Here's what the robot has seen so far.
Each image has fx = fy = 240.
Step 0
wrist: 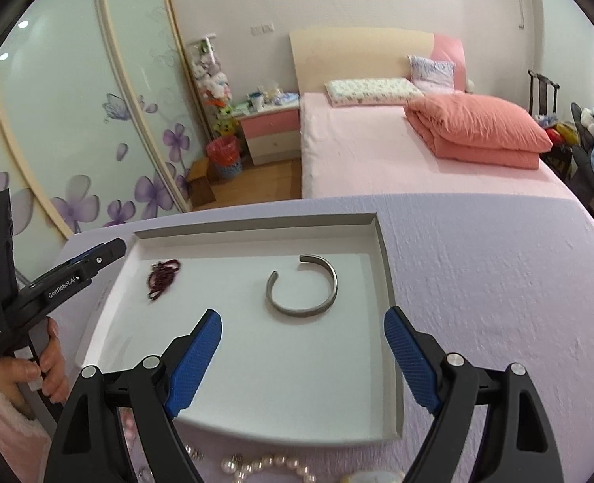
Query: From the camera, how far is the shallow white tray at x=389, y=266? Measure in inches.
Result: 7.7
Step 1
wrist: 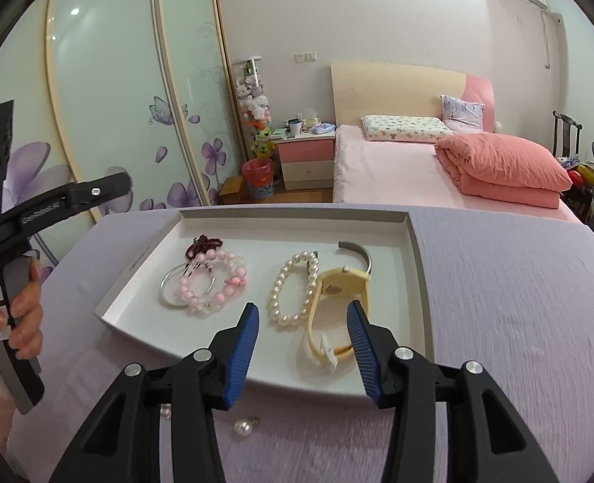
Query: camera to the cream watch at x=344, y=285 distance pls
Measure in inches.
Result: 8.2
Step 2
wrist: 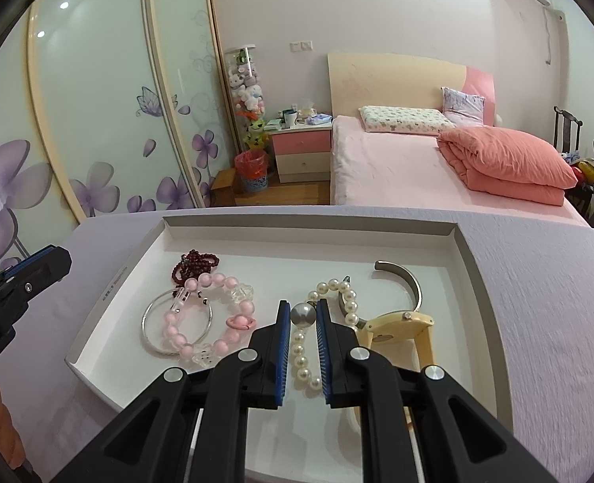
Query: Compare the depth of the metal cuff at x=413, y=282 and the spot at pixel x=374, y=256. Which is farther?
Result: spot at pixel x=374, y=256
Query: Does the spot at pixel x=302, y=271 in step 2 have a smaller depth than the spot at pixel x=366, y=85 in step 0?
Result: yep
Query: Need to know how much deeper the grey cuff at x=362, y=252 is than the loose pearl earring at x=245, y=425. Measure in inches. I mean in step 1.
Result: 5.0
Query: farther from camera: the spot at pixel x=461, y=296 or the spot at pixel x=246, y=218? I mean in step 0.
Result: spot at pixel x=246, y=218
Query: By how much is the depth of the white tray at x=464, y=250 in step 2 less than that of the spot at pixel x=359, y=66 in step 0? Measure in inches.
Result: 52.9
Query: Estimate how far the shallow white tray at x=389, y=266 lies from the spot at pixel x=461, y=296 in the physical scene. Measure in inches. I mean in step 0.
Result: 3.5
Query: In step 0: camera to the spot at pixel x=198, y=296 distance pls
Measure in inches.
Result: 9.6
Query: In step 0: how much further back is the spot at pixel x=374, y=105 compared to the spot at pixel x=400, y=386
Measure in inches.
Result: 49.0
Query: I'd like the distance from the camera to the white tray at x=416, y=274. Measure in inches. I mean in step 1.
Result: 8.2
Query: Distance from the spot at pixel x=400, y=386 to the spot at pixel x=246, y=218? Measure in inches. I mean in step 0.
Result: 8.8
